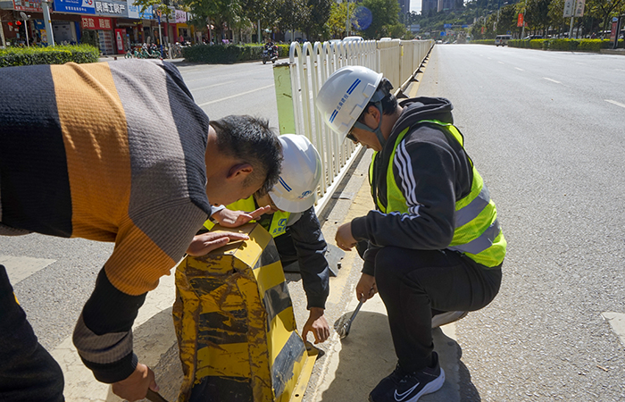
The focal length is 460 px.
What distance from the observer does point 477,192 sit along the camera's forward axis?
1.96m

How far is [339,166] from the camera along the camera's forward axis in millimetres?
4957

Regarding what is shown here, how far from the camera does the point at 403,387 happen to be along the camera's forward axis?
1.94m

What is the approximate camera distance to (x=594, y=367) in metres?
2.20

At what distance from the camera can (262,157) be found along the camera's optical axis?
60.7 inches

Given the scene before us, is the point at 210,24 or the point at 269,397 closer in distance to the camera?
the point at 269,397

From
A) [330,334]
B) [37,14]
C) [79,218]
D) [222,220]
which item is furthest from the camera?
[37,14]

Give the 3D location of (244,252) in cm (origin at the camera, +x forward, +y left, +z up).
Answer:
(167, 25, -19)

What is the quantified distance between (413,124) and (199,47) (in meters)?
33.6

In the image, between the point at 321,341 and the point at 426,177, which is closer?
the point at 426,177

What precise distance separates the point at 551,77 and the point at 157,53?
28970mm

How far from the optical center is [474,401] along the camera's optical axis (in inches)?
78.5

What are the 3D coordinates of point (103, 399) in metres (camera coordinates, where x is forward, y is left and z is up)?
(2.04, 0.93, -0.88)

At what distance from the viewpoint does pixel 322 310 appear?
219 cm

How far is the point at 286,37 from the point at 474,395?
7652 cm

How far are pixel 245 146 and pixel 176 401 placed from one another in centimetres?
124

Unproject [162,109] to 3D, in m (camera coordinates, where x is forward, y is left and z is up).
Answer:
(1.15, 0.37, 0.23)

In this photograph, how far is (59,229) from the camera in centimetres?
116

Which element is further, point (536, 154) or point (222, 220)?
point (536, 154)

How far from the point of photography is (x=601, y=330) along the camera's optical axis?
2.47 meters

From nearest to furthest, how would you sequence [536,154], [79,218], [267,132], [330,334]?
[79,218] < [267,132] < [330,334] < [536,154]

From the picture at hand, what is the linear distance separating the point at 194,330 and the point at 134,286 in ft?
2.39

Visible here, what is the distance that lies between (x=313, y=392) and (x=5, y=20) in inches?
1508
